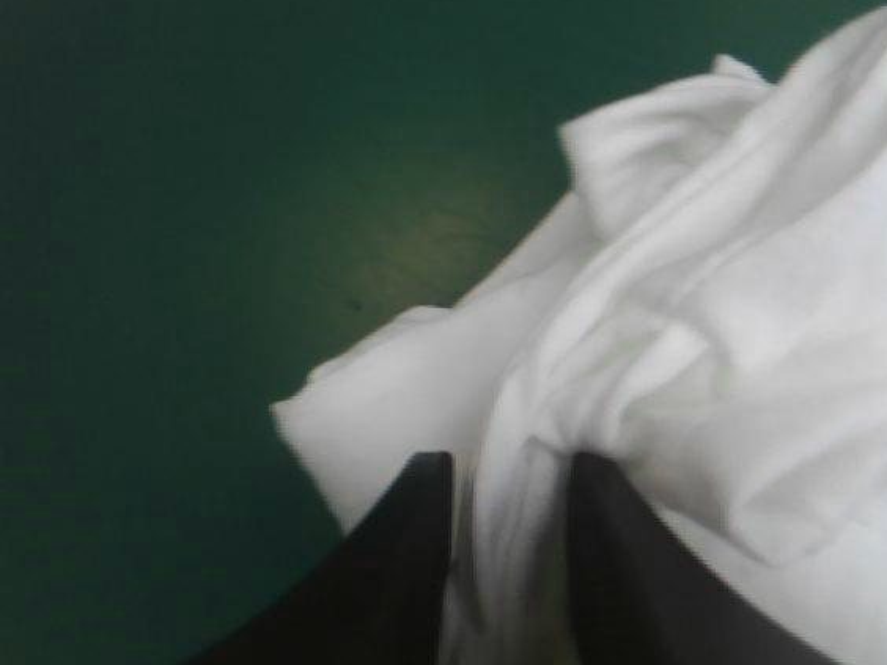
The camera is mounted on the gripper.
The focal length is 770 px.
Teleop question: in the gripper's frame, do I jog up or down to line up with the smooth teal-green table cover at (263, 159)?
It's up.
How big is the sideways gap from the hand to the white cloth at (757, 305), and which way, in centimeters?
Approximately 3.6 cm right.
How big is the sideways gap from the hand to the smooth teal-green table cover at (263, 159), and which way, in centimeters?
Approximately 5.5 cm left.
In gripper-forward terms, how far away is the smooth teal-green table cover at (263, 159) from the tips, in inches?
I'd say 2.8 in.
